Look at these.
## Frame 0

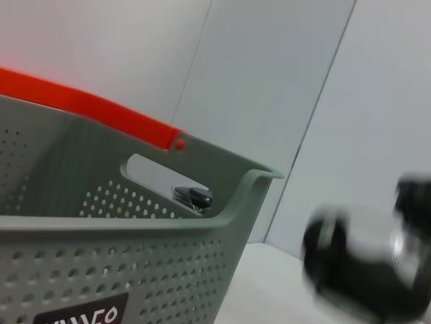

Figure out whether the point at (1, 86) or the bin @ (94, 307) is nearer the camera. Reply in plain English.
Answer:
Of the bin @ (94, 307) and the point at (1, 86), nearest the camera position is the bin @ (94, 307).
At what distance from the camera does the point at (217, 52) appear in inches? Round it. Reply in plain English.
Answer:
The point at (217, 52) appears at a camera distance of 27 inches.
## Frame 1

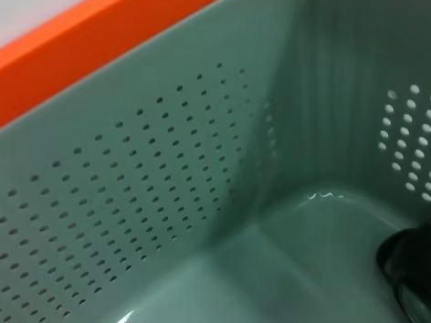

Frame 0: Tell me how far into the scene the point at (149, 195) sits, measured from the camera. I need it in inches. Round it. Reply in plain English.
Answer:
The point at (149, 195) has a depth from the camera of 18 inches.
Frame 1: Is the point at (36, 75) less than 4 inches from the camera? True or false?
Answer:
false
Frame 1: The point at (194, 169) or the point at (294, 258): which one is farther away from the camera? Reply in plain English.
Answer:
Checking the point at (194, 169) against the point at (294, 258), the farther from the camera turns out to be the point at (294, 258).
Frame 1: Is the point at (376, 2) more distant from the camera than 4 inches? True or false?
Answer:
true
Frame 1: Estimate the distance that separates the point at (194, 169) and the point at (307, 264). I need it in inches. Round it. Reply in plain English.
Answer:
Going straight from the point at (194, 169) to the point at (307, 264) covers 4 inches.
